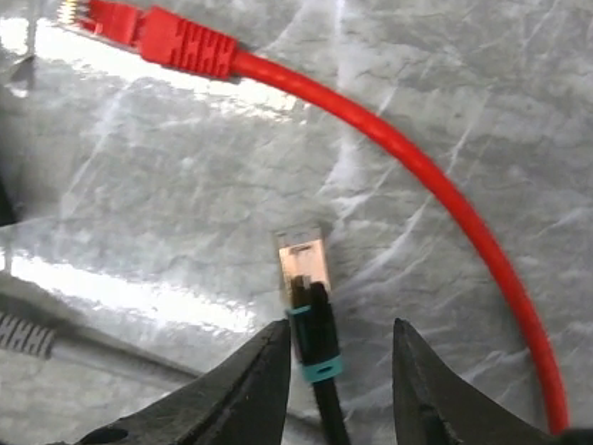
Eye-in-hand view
How far is the surface at column 589, row 17 away from the surface at column 103, row 34, in cm? Return JSON. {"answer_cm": 12.3}
How far away does the surface at column 426, row 370 sit from the point where this was shot, in cm? Return JSON. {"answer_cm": 10.2}
Which is the more faraway one, the surface at column 381, row 9 or the surface at column 247, row 365? Return JSON. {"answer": "surface at column 381, row 9"}
How far are the surface at column 247, row 365 and the surface at column 33, row 330 from each other, in cm? Return JSON. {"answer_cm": 9.5}
Roughly how far is the surface at column 381, row 9 from the surface at column 426, row 370 in the actual scene, in cm? Return JSON. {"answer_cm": 9.5}
Need depth of the surface at column 103, row 34 from the camera. Give it in cm. Return JSON. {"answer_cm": 14.7}
